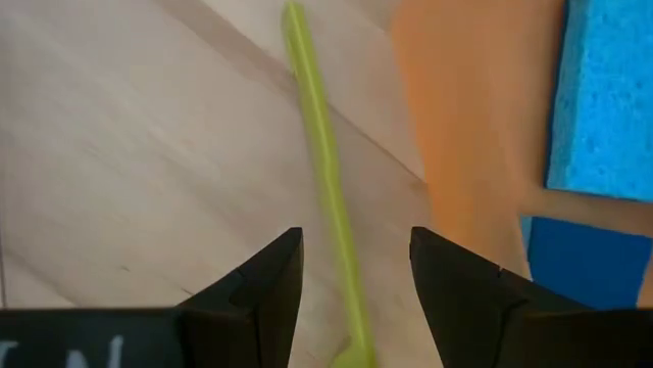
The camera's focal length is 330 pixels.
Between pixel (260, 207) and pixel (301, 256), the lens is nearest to pixel (301, 256).
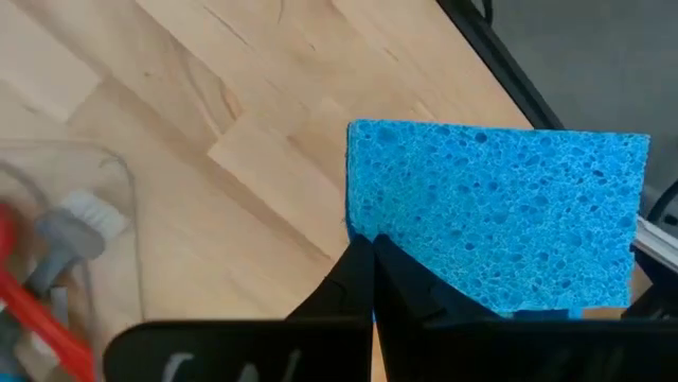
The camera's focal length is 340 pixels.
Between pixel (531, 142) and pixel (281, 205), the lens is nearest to pixel (531, 142).
